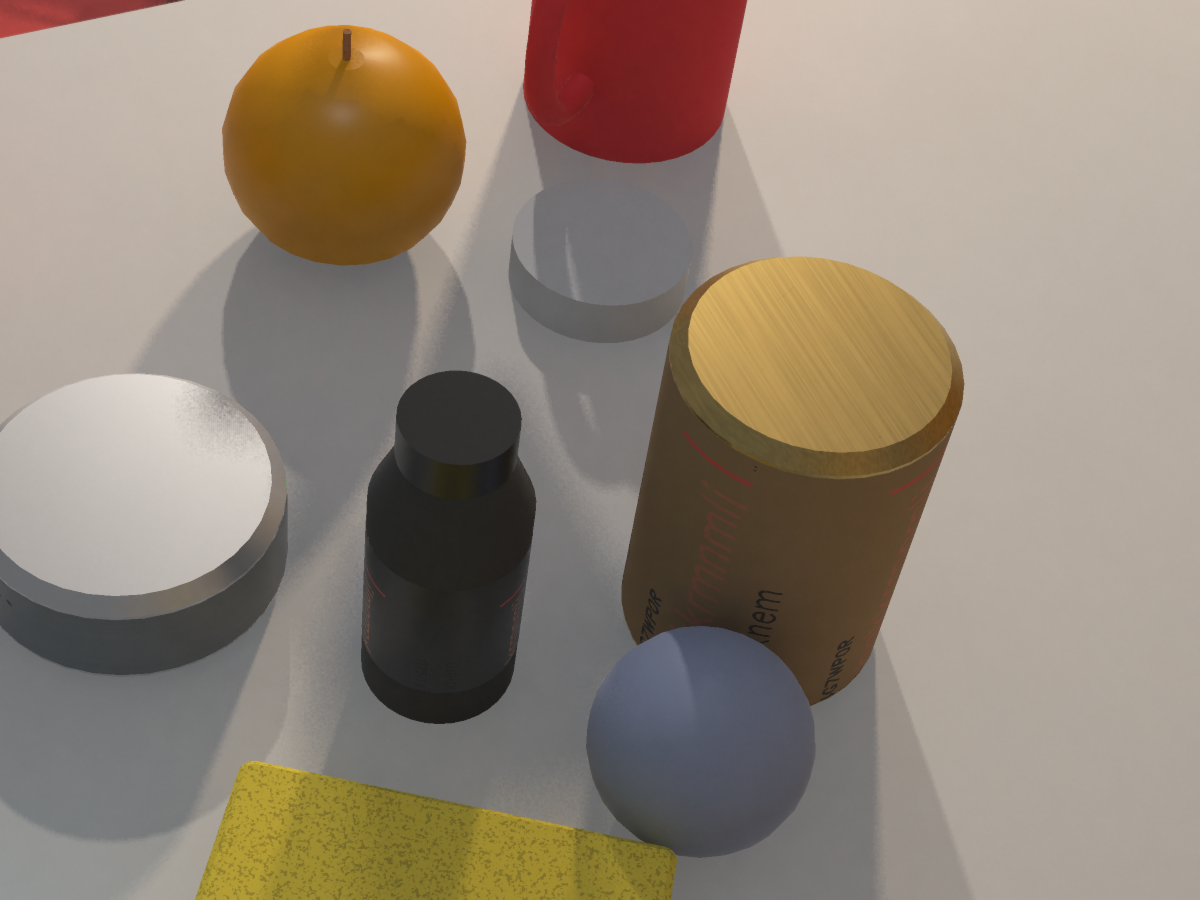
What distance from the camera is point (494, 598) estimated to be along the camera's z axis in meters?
0.517

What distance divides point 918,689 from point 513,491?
14.7 centimetres

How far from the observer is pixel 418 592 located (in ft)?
1.674

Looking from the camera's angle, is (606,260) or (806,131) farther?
(806,131)

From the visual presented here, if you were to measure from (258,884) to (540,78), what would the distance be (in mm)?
278

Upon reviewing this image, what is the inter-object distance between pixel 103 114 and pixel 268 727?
0.252 m

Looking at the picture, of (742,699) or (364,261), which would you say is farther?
(364,261)

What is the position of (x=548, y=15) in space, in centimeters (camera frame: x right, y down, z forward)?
(-1.6, -13.3, 63.0)

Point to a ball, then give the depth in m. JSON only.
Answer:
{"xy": [701, 741], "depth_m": 0.496}

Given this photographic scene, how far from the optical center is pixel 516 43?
0.745 meters

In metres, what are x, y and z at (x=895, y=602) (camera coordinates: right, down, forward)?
(0.086, 0.044, 0.598)

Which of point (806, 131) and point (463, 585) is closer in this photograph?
point (463, 585)

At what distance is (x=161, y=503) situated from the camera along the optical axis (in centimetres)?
54.8

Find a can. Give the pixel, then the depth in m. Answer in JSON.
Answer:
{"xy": [137, 524], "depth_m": 0.542}

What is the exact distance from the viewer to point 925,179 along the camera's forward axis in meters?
0.721

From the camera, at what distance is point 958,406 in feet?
1.654

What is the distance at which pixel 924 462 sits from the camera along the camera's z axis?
49.7cm

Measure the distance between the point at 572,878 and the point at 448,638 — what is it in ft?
0.226

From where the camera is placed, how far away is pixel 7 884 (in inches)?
20.07
